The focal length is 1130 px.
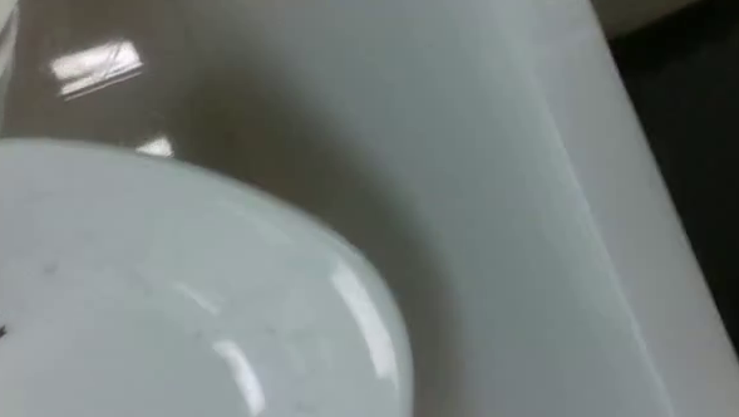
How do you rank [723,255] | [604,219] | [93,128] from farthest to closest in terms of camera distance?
[723,255]
[93,128]
[604,219]

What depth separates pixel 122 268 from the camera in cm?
24.6

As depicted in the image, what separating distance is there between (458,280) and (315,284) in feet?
0.115

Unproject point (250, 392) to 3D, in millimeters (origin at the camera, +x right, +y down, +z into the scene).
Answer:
(-27, 42, 257)

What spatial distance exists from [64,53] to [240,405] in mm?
124

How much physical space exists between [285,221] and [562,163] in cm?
6.3

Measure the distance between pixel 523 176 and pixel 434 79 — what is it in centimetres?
2.9

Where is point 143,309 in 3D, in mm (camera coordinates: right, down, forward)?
(-51, 23, 252)

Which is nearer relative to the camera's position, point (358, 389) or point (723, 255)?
point (358, 389)

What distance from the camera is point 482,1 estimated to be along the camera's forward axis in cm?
21.5

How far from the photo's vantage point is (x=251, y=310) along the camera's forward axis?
250mm

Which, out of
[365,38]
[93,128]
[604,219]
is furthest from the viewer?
[93,128]

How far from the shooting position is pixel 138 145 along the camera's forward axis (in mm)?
326

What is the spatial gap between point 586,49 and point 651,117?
0.576 feet

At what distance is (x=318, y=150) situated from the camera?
295 mm

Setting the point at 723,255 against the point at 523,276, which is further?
the point at 723,255

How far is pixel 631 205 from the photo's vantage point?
21.3 cm

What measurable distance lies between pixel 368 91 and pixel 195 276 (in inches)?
2.29

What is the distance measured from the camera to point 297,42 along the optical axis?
0.926ft

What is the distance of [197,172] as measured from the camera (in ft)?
0.787

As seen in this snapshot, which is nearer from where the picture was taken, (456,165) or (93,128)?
(456,165)

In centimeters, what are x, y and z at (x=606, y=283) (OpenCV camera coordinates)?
(4.5, 1.4, 21.4)

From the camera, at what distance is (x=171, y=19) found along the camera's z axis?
33.3 centimetres
